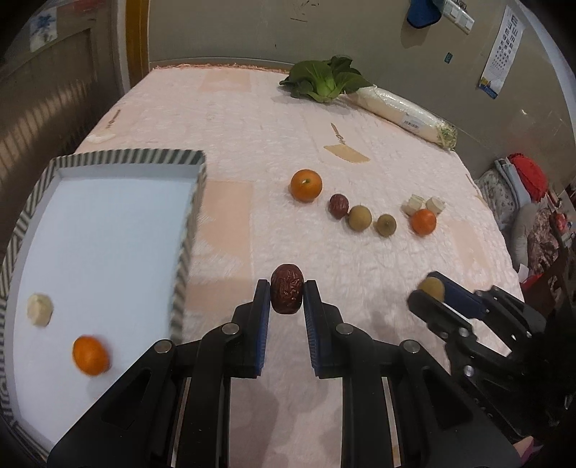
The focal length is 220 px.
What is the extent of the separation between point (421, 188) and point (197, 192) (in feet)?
1.10

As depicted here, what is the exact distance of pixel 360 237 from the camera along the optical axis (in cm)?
22.9

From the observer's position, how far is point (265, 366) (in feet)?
0.48

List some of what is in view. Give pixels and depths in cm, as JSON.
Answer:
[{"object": "striped tray", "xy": [194, 201], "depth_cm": 17.0}, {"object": "red date", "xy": [287, 293], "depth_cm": 11.6}, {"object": "bench", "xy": [251, 119], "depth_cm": 30.3}]

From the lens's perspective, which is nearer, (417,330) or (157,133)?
(417,330)

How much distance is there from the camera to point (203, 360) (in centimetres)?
6.1

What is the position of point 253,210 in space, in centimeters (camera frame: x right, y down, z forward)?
(-3.1, -2.5, 21.6)

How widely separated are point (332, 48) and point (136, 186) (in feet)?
2.26

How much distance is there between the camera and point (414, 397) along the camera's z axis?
43mm

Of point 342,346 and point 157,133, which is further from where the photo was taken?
point 157,133

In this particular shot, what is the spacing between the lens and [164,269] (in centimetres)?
16.4

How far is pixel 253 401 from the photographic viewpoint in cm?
12.9

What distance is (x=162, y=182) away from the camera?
0.21 metres

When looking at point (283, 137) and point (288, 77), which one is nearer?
point (283, 137)

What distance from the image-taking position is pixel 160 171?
0.658 ft

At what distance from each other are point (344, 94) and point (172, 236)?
0.47 metres

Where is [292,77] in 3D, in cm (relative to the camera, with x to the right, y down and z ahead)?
(1.3, -29.0, 33.3)

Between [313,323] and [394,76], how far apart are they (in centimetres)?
86.3
